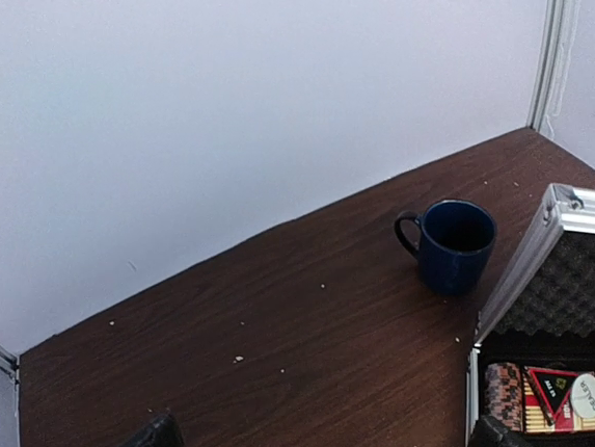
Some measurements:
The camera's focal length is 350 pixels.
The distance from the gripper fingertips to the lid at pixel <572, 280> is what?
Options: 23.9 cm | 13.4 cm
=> 23.9 cm
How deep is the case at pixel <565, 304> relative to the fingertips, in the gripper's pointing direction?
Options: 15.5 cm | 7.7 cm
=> 15.5 cm
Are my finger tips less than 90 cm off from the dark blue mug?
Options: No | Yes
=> Yes
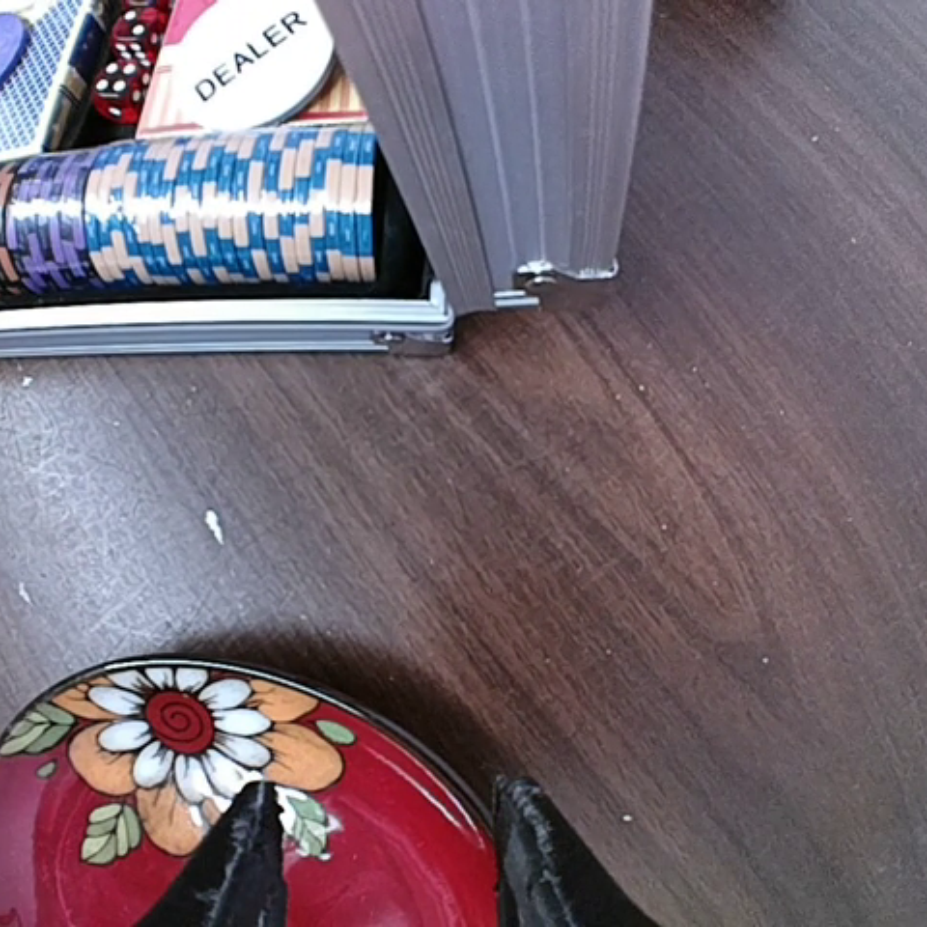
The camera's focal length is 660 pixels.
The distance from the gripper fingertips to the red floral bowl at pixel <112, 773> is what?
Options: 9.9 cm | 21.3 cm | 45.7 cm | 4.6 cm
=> 9.9 cm
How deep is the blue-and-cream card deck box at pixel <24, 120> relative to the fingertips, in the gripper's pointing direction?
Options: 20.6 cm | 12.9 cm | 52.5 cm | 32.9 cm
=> 12.9 cm
